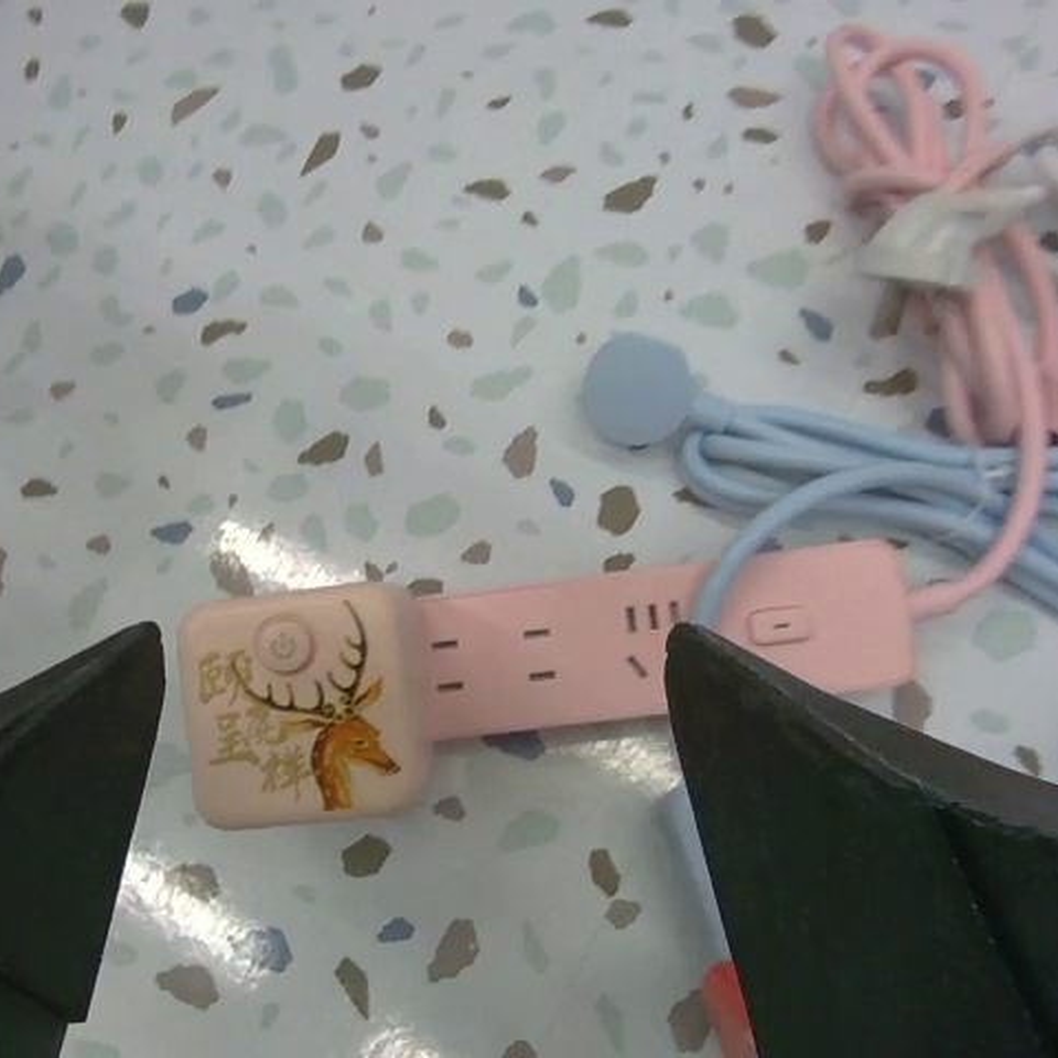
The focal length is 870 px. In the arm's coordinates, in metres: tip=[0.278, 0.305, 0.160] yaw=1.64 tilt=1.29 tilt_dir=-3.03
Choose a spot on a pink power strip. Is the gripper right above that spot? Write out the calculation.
Pink power strip: pixel (543, 655)
Going straight down, the gripper lands at: (481, 774)
Offset right in the image ≈ 0.022 m
Offset up in the image ≈ 0.030 m
Image right, in the arm's axes = (cos(yaw), sin(yaw)) = (cos(1.64), sin(1.64)) = (-0.069, 0.998)
Image up, in the arm's axes = (-sin(yaw), cos(yaw)) = (-0.998, -0.069)
Move = offset right × image right + offset up × image up = 0.022 × (-0.069, 0.998) + 0.030 × (-0.998, -0.069) = (-0.031, 0.020) m
New position = tip + move = (0.278, 0.305) + (-0.031, 0.020) = (0.247, 0.325) m
Length of the move = √((-0.031)² + 0.020²) = 0.037 m
Lined up (within 0.02 m)? 0.037 ≥ 0.02, so no
